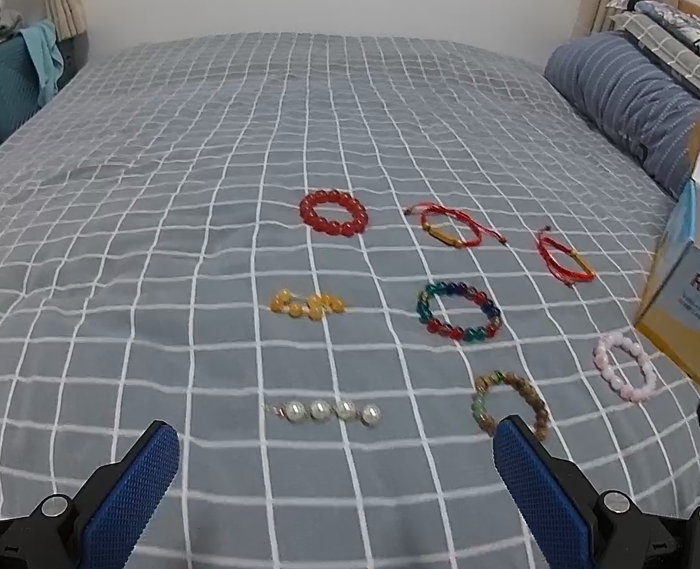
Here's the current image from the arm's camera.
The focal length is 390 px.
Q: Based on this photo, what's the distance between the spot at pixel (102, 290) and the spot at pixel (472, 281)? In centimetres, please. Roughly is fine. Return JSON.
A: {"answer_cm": 32}
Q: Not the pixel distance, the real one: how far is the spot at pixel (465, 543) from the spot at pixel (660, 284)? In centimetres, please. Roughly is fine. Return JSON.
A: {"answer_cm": 30}
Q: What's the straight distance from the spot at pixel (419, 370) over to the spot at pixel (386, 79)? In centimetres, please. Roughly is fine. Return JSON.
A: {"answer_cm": 80}
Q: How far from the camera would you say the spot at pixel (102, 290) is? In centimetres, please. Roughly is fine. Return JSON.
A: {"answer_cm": 28}
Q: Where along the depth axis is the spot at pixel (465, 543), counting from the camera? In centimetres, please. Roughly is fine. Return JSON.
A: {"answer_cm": 17}
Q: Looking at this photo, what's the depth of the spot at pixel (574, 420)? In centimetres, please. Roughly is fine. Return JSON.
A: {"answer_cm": 23}
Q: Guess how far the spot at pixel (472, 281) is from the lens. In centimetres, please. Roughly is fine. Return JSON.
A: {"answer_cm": 33}
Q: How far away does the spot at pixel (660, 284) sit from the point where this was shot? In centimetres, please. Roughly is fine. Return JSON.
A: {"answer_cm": 29}
